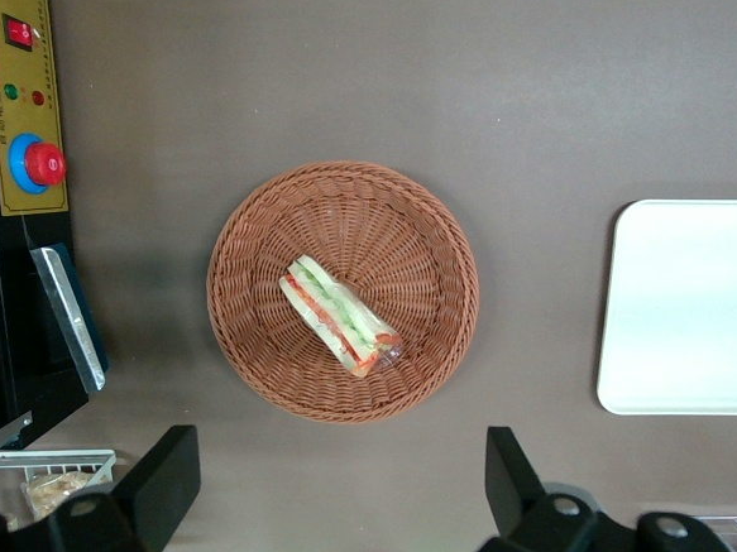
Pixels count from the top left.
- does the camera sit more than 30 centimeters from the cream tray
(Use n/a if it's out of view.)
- Yes.
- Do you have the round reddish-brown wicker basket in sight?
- Yes.
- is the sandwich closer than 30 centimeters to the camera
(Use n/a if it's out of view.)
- No.
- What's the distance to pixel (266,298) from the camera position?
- 57.6 centimeters.
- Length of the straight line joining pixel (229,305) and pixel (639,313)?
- 47.8 centimeters.
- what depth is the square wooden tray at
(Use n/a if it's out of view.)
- n/a
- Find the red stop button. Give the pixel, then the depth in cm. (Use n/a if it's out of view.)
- (38,164), 48.7 centimeters
